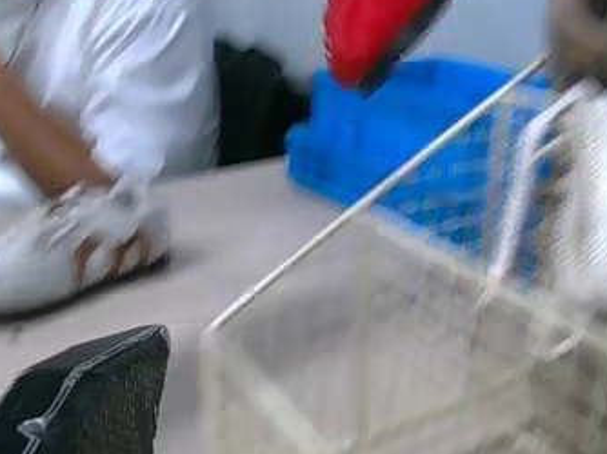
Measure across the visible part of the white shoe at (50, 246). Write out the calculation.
Physical size ≈ 6.4 cm
Edges: (37, 211), (69, 298)
Size in the image = √((69 − 37)² + (298 − 211)²) = 93 px
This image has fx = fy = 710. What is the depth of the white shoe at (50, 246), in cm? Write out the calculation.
Depth = focal length × physical size / size in the image = 710 × 6.4 / 93 = 48.9 cm
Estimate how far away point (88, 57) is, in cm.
81.7
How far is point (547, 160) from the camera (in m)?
0.245
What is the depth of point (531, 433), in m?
0.361
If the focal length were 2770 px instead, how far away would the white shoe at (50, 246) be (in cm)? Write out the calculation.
Depth = focal length × physical size / size in the image = 2770 × 6.4 / 93 = 190.6 cm
